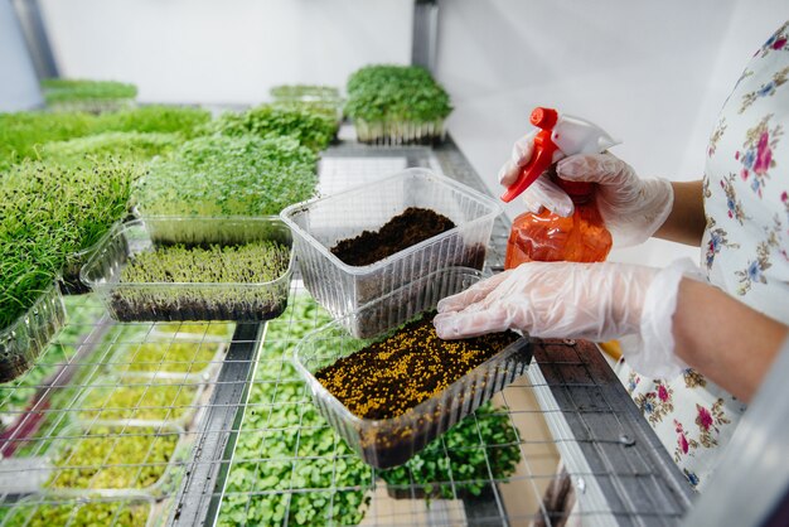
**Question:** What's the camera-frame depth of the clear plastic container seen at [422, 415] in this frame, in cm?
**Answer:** About 39.5 centimetres from the camera.

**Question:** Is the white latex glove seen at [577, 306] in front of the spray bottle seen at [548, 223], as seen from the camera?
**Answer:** yes

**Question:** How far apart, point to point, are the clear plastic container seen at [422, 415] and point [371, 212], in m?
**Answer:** Close to 0.312 metres.

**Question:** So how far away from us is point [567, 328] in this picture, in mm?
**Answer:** Roughly 429 millimetres from the viewpoint.

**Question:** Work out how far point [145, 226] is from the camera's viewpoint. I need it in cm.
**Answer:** Maybe 61.6 centimetres.

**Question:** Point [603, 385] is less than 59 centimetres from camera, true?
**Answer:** yes

